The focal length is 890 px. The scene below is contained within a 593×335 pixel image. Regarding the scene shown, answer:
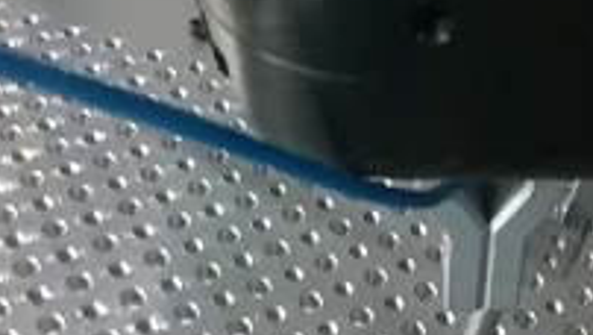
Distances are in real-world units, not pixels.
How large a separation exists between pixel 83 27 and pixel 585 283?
257 millimetres

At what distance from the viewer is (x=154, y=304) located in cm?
32.6

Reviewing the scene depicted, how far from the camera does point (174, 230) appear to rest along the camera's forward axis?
0.352m

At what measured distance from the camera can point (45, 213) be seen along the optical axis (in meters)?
0.355

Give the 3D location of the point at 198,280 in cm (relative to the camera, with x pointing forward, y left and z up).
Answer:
(33.5, 3.6, -4.2)

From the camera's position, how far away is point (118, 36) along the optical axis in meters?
0.435

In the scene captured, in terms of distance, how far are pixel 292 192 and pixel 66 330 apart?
0.342 ft

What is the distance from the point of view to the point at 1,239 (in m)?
0.344

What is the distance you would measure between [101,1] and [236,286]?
0.186 meters

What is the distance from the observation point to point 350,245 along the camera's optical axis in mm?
351

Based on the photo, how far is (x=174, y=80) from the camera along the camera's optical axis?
1.360 ft

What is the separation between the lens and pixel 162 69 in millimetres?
421

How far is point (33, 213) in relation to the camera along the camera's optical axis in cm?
35.4

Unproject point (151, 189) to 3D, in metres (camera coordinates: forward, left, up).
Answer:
(0.366, 0.057, -0.009)

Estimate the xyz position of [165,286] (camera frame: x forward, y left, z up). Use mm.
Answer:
(335, 48, -44)
